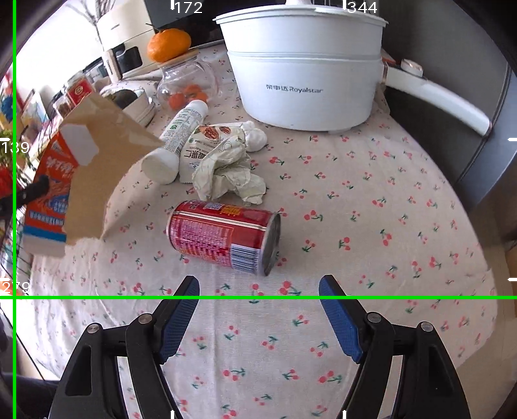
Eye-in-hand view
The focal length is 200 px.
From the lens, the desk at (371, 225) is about 17.2cm away.
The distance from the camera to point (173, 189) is 23.6cm.
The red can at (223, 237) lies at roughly 13.7cm from the camera.
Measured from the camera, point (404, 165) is 20.0cm away.
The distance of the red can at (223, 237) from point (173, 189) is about 14.3cm.
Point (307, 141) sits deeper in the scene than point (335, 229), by 6.2cm.
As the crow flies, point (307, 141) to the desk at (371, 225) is 13.7cm.
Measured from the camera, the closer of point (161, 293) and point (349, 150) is point (161, 293).
